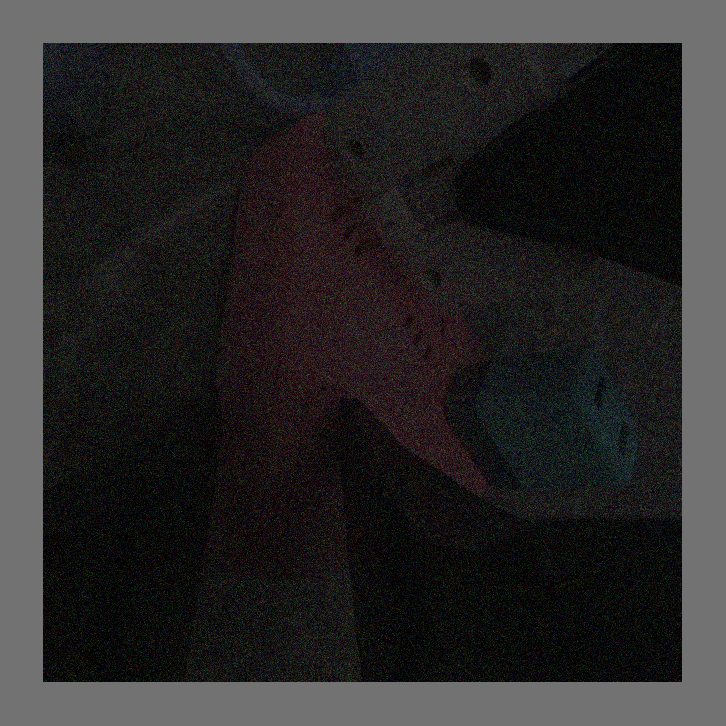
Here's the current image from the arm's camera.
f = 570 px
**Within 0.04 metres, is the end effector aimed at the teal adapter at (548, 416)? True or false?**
False.

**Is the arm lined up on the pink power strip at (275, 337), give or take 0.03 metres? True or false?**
True.

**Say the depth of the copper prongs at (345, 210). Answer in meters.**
0.166

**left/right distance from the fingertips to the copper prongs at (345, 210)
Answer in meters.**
right 0.018

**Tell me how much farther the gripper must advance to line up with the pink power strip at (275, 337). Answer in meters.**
0.012

